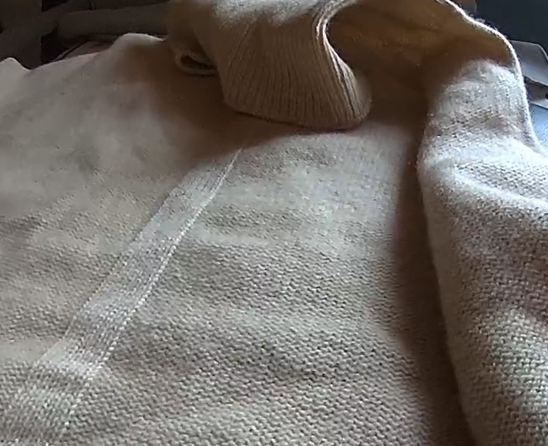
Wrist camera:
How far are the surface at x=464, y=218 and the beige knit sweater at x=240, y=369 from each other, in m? 0.080 m.
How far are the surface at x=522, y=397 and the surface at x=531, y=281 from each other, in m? 0.035 m.
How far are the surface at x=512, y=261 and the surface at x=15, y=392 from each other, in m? 0.146 m.
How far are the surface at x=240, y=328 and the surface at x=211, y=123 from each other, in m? 0.146 m.
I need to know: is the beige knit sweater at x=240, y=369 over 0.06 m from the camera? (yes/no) Yes.
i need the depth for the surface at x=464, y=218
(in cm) 13.6 cm.
